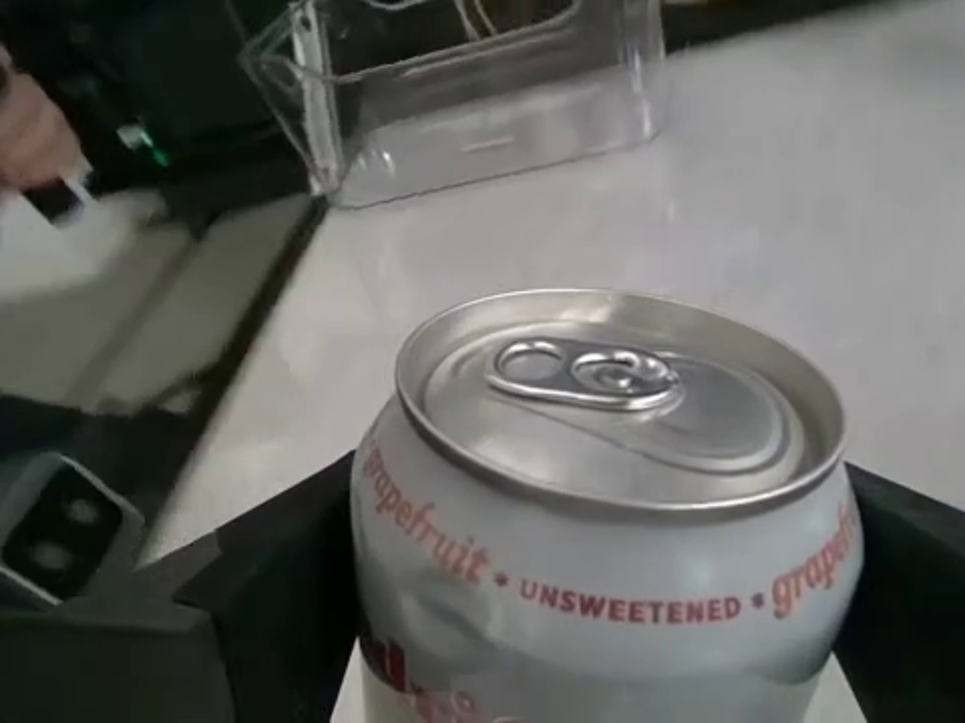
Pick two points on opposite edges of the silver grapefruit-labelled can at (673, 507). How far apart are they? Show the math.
True size ≈ 6.0 cm
Endpoints: (352, 507), (855, 507)
Apparent size = 855 - 352 = 503 px
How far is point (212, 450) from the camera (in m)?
0.301
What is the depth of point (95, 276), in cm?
49.9
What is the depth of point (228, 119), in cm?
61.5
